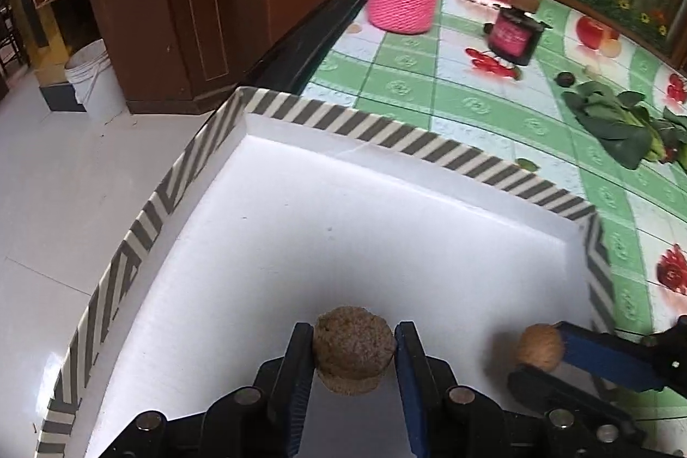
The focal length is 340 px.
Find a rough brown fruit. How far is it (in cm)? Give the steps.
Pixel: (352, 352)
Edge pixels: (314, 350), (394, 350)
Span in pixels = 394 - 314 = 80 px
Physical span ~ 2.7 cm
Distance from the camera = focal length * physical span / span in pixels = 340 * 2.7 / 80 = 11.5 cm
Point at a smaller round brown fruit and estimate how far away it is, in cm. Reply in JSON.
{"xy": [539, 346], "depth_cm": 11.4}
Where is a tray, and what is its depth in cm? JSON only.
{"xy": [347, 128], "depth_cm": 17.7}
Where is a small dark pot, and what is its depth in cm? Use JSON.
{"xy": [512, 35], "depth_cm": 28.8}
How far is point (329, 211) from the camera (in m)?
0.175
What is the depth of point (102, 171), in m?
1.111
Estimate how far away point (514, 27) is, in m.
0.280
